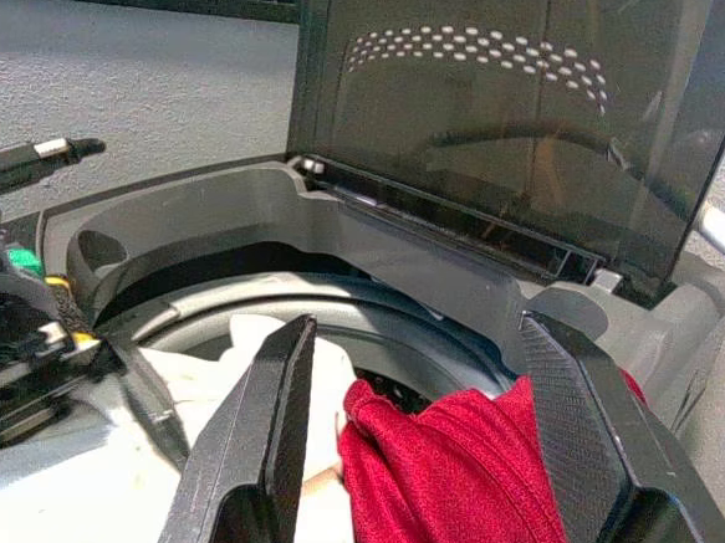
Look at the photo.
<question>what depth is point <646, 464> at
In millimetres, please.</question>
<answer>Around 68 millimetres.</answer>
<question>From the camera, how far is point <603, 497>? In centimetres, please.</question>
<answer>It's roughly 7.2 centimetres from the lens.</answer>
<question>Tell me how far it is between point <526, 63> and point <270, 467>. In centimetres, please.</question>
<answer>~38.1 centimetres</answer>
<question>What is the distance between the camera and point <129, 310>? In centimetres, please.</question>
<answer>About 48.7 centimetres.</answer>
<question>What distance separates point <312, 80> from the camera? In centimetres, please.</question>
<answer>Somewhere near 53.7 centimetres.</answer>
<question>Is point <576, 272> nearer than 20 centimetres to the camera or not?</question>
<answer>No</answer>
